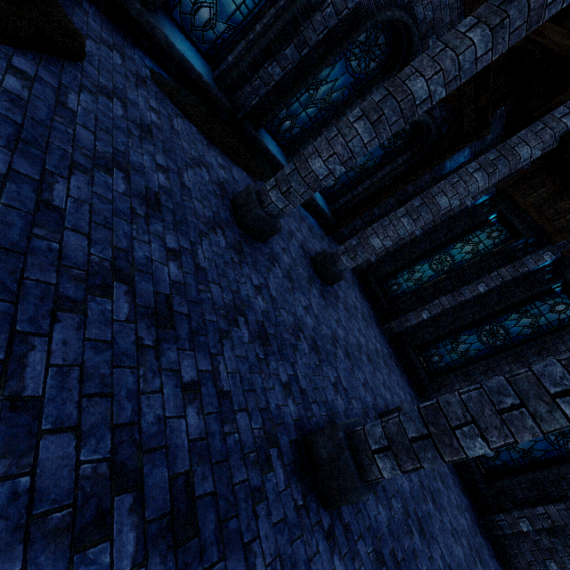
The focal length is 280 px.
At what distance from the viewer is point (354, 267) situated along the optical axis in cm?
1217

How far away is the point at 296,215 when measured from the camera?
8891 mm

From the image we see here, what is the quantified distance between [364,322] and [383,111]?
6.28 m

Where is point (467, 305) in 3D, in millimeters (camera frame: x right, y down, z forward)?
(6246, 687, 9773)

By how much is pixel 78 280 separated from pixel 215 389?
1.44 metres

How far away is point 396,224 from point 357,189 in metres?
4.45

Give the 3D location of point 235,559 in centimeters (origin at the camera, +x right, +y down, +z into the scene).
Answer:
(-35, 192, 199)

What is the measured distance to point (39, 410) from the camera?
5.09ft

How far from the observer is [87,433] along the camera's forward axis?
1675 mm

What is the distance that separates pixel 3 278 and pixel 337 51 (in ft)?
24.4

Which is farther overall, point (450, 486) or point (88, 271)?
point (450, 486)

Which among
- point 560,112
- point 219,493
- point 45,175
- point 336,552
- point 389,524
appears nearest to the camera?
point 219,493

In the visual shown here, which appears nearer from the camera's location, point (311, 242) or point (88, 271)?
point (88, 271)

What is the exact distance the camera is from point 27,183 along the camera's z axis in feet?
7.13

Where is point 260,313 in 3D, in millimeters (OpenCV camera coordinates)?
(-345, 407, 4012)

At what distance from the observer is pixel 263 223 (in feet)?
16.1

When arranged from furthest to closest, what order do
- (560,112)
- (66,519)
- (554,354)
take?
(554,354)
(560,112)
(66,519)

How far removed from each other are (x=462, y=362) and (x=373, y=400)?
5500mm

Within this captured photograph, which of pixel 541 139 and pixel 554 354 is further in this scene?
pixel 554 354

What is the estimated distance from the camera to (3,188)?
2006 millimetres

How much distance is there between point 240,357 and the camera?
3.16 metres

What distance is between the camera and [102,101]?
3553 millimetres

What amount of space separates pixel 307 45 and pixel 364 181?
519 centimetres
